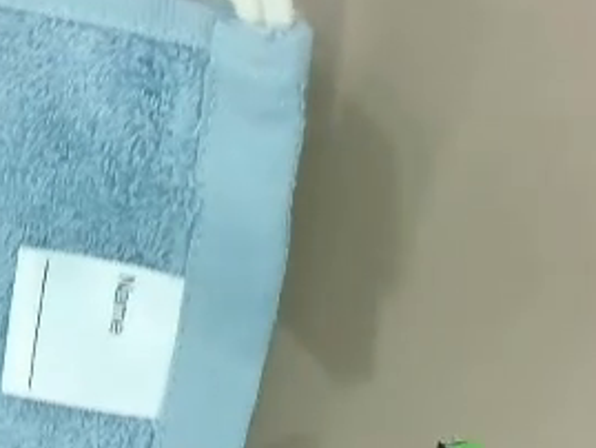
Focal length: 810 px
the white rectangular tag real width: 1.4in.
